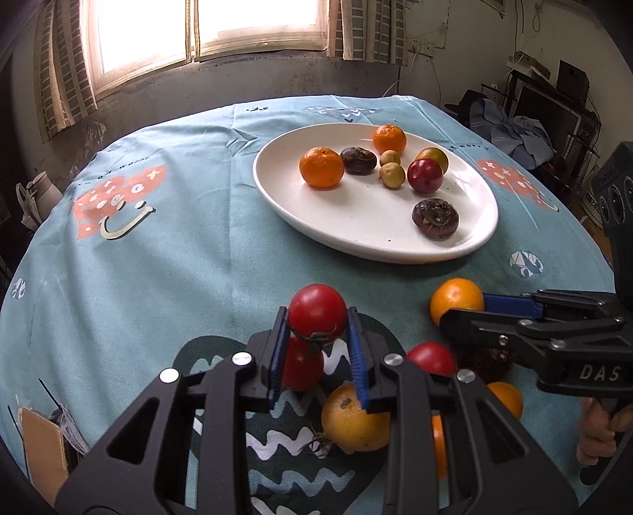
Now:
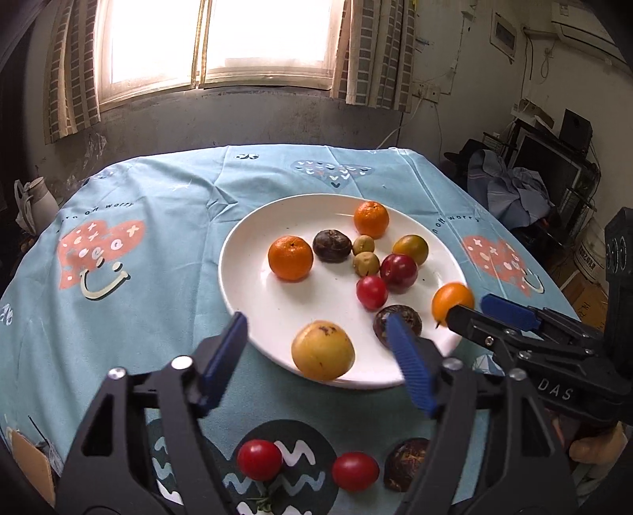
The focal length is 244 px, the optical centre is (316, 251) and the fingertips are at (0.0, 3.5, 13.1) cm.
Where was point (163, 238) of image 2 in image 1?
[187, 174]
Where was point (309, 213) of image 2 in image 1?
[330, 139]
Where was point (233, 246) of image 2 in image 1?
[263, 164]
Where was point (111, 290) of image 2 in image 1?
[135, 225]
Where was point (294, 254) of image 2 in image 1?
[326, 160]
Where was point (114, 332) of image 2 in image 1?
[141, 261]
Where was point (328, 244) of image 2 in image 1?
[355, 156]
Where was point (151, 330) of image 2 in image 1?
[183, 250]
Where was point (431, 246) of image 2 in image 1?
[450, 159]
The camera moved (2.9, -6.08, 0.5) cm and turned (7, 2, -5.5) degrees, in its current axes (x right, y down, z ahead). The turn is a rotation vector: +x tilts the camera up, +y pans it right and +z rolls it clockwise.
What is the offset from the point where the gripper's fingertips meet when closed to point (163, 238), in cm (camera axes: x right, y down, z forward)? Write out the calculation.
Same point in image 1: (187, 174)
Lens distortion: too large to triangulate
Depth by eye ≈ 25.3 cm
Right of the camera ≈ -18.5 cm
Down from the camera ≈ -1.5 cm
Offset = (right, down, depth) - fingertips = (-18.5, -1.5, 25.3) - (0.0, 3.5, 13.1) = (-18.5, -5.0, 12.2) cm
Between the fingers? no
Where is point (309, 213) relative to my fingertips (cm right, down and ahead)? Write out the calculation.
Same point in image 1: (330, 139)
Lens distortion: too large to triangulate
Depth by eye ≈ 31.3 cm
Right of the camera = (x - centre x) · depth / focal length = (309 - 316) · 31.3 / 244 = -0.9 cm
Down from the camera = (y - centre y) · depth / focal length = (213 - 251) · 31.3 / 244 = -4.9 cm
Offset = (right, down, depth) - fingertips = (-0.9, -4.9, 31.3) - (0.0, 3.5, 13.1) = (-0.9, -8.4, 18.2) cm
Between the fingers? no
